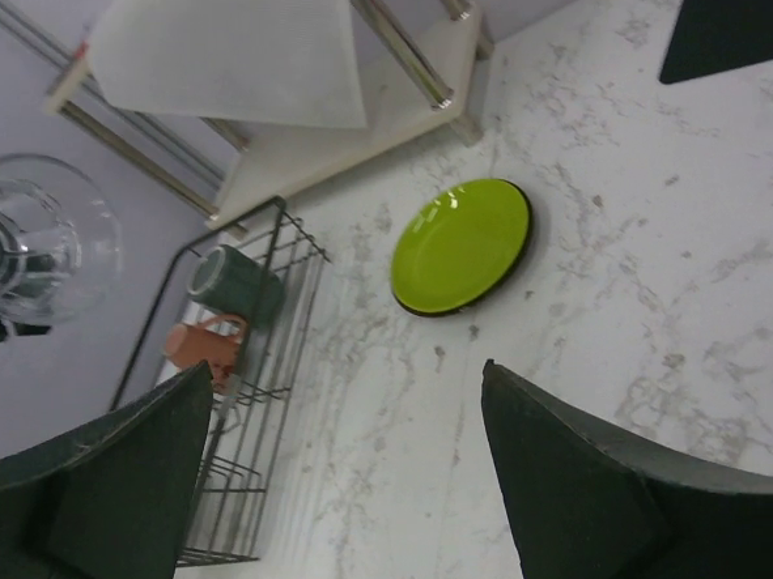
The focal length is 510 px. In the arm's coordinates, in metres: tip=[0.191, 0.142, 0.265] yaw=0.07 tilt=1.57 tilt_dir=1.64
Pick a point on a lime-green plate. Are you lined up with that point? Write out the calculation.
Lime-green plate: at (466, 239)
Spot straight below the gripper: (637, 552)
Gap right in the image: about -0.053 m
Gap up in the image: about 0.295 m
Image right, in the arm's axes = (cos(yaw), sin(yaw)) = (cos(0.07), sin(0.07)) = (0.998, 0.070)
Image up, in the arm's axes = (-sin(yaw), cos(yaw)) = (-0.070, 0.998)
Move = gap right * image right + gap up * image up = -0.053 * (0.998, 0.070) + 0.295 * (-0.070, 0.998) = (-0.074, 0.291) m
New position = tip + move = (0.191, 0.142) + (-0.074, 0.291) = (0.117, 0.433) m
Distance to move = sqrt((-0.074)^2 + 0.291^2) = 0.300 m
Lined up (within 0.02 m)? 0.300 >= 0.02, so no
